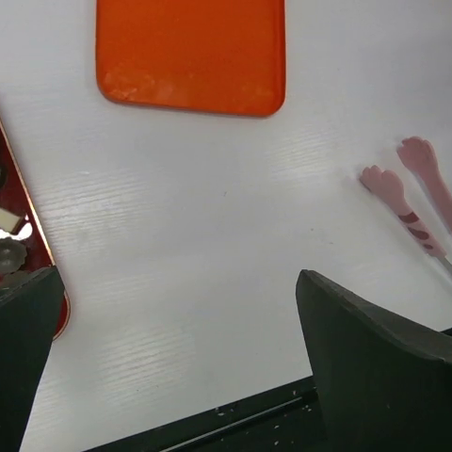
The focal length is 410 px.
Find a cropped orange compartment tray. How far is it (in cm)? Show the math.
Position in the image: (188, 52)
Edge pixels: (96, 58), (284, 58)
Apparent span = 284 − 96 = 188 px
True span ≈ 19.0 cm
Distance from the camera = focal length × true span ÷ apparent span = 410 × 19.0 ÷ 188 = 41.4 cm
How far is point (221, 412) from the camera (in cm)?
38.0
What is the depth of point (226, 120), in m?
0.404
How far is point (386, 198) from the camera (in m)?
0.421
